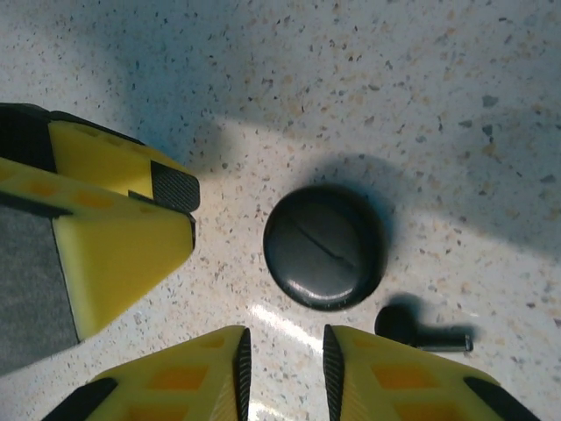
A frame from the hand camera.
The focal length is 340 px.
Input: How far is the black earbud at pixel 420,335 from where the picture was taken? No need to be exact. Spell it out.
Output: thirteen centimetres
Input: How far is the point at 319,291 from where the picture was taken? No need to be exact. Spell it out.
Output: thirteen centimetres
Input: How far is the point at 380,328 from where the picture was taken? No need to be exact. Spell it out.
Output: thirteen centimetres
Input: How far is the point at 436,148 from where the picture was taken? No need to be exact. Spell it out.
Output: twelve centimetres
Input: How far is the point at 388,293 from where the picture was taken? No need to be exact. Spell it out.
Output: thirteen centimetres
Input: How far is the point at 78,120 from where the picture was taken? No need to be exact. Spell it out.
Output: fourteen centimetres
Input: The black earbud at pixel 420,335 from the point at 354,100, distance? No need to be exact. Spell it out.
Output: nine centimetres
